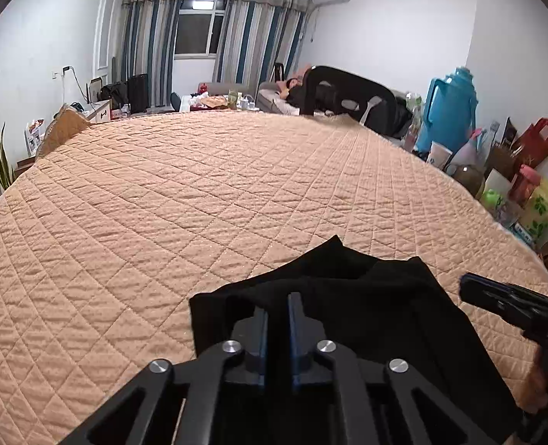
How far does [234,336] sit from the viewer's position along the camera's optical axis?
0.084m

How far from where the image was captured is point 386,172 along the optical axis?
16.22 inches

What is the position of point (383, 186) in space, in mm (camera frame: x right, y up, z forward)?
(176, 60, 352)

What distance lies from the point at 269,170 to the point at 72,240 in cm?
25.5

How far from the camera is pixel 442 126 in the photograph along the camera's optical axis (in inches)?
21.44

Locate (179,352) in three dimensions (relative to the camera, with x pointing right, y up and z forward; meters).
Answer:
(-0.058, -0.078, 0.121)

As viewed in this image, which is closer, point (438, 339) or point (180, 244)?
point (438, 339)

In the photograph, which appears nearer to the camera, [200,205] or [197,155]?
[200,205]

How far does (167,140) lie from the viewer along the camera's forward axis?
0.362m

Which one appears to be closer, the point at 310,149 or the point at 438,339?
the point at 438,339

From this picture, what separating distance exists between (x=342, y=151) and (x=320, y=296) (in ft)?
1.220

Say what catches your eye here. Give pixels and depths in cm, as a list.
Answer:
- black pants (376, 319): 13.6 cm
- quilted desk (202, 203): 23.8 cm

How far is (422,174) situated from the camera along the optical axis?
450 mm

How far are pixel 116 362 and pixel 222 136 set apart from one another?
382mm

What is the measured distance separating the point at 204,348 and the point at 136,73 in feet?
13.881

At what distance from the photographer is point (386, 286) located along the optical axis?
5.88 inches

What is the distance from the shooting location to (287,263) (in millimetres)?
194

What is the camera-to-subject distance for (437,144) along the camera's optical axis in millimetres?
529
